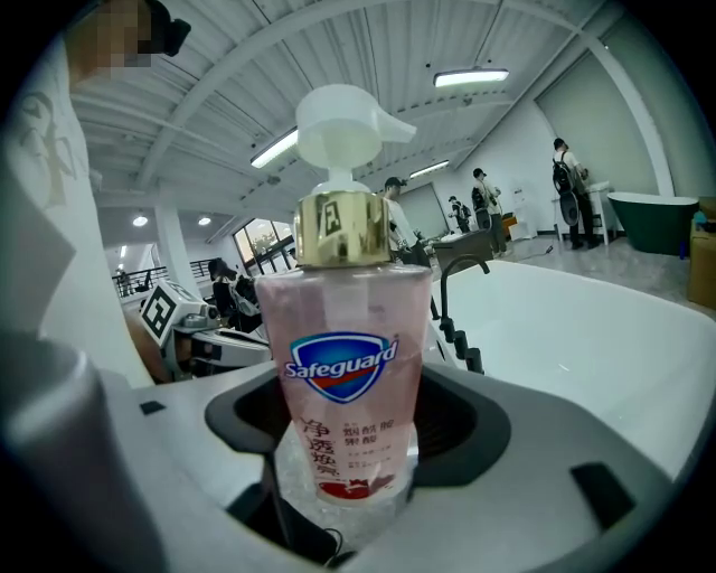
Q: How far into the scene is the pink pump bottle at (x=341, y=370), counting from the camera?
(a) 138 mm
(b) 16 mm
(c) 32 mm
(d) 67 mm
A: (d) 67 mm
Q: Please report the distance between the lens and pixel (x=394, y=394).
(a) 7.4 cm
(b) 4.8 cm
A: (a) 7.4 cm
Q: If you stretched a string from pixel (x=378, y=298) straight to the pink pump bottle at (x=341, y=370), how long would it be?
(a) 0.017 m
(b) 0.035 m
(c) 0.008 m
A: (b) 0.035 m
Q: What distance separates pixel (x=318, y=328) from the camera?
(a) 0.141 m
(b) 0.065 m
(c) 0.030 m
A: (b) 0.065 m
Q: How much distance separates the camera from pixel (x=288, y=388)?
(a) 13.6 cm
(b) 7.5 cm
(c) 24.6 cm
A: (b) 7.5 cm
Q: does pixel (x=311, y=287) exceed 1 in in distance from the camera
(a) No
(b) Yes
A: (b) Yes
